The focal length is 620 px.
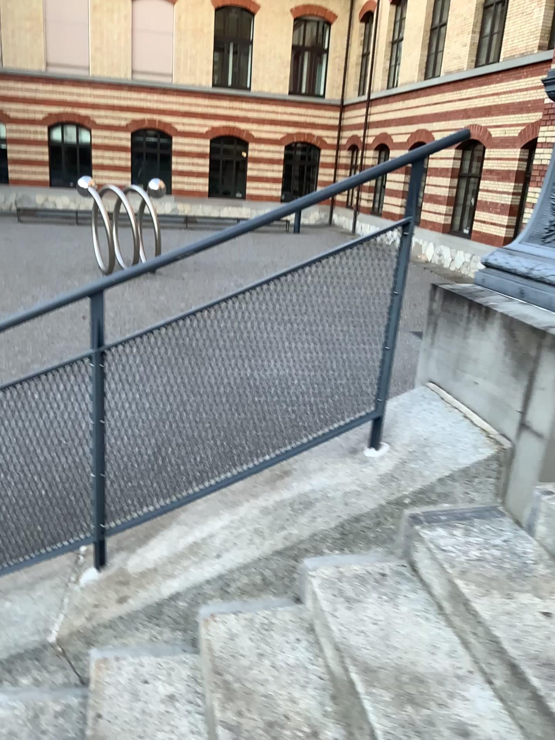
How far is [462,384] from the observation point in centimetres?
225

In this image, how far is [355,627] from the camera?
165 centimetres

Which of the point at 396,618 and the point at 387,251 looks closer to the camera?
the point at 396,618

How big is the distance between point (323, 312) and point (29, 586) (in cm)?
140

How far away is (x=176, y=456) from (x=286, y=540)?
0.44m

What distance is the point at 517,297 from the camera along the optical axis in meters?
2.07

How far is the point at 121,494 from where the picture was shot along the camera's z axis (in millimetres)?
2062

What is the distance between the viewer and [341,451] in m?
2.30

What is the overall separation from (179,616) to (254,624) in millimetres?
235

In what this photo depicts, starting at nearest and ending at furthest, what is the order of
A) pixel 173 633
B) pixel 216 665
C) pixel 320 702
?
pixel 320 702 → pixel 216 665 → pixel 173 633

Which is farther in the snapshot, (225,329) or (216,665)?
(225,329)

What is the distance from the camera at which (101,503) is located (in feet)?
6.66

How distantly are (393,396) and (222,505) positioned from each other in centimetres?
77

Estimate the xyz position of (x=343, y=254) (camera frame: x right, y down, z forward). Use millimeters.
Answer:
(210, -334, 1922)

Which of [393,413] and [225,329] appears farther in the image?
[393,413]

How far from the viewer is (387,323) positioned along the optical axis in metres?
2.04

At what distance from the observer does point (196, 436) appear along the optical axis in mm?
2018

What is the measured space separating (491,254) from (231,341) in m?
1.07

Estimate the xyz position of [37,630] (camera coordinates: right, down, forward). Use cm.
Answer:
(-78, 88, 202)

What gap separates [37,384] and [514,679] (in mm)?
1543

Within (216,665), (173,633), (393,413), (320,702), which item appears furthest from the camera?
(393,413)

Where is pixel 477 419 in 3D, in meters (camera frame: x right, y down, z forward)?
(0.69, 0.20, 2.13)

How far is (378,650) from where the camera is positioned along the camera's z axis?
157 centimetres
